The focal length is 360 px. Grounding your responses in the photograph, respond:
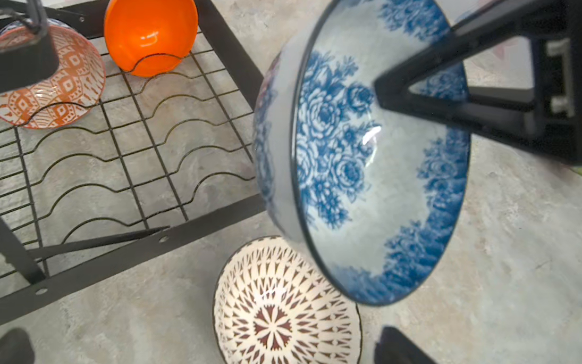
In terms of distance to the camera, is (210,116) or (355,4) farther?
(210,116)

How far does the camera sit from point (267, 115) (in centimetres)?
12.3

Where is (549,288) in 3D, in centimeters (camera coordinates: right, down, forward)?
(25.1, 9.6, 45.1)

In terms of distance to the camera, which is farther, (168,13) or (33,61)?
(168,13)

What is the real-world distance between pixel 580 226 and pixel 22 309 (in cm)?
58.6

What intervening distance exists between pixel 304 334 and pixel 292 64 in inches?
10.23

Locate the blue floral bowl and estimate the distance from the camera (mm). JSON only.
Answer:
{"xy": [365, 156], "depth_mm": 204}

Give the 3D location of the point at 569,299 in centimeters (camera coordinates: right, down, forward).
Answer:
(26.8, 10.5, 45.3)

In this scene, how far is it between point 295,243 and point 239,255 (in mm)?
179

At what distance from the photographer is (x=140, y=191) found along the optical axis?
1.142 feet

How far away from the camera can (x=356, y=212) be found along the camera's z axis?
19.7cm

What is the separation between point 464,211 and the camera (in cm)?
46.8

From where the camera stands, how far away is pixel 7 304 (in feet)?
0.73

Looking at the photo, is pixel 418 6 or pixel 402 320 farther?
pixel 402 320

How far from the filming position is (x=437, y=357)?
14.84 inches

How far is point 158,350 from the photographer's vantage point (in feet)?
0.97

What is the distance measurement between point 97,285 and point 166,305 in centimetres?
6.4

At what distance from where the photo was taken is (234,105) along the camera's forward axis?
43.5 centimetres
